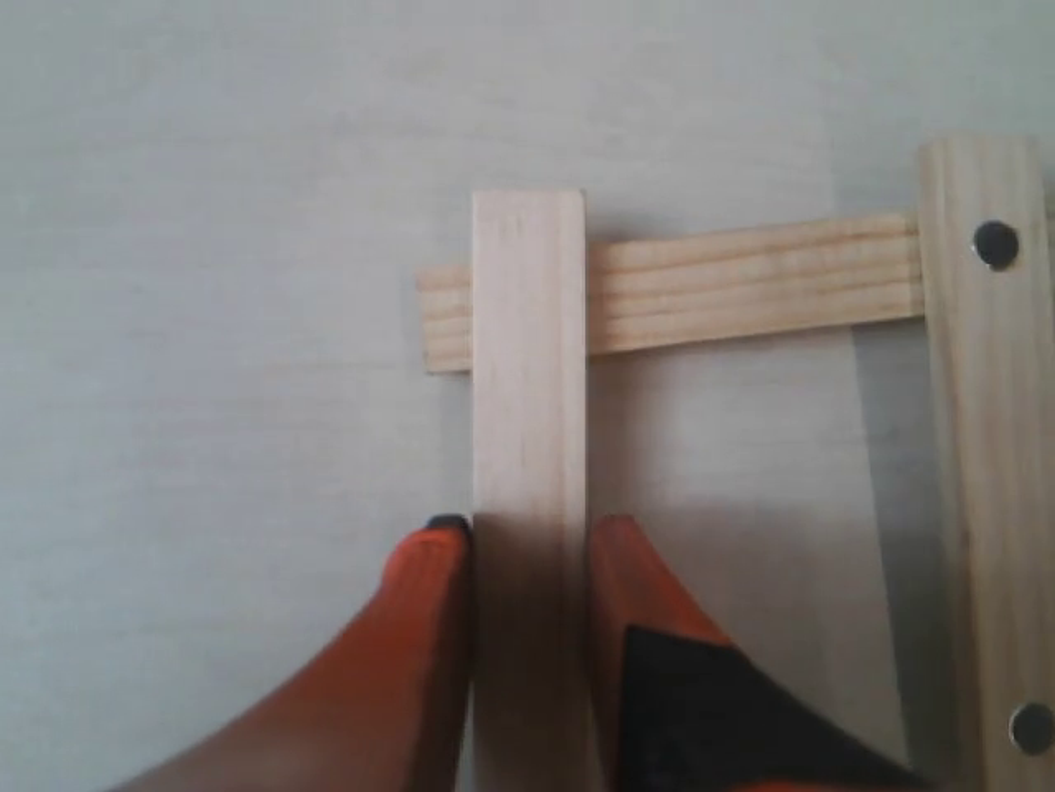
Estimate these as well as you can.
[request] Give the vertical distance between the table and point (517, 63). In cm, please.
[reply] 0.0
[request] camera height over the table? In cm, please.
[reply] 13.6
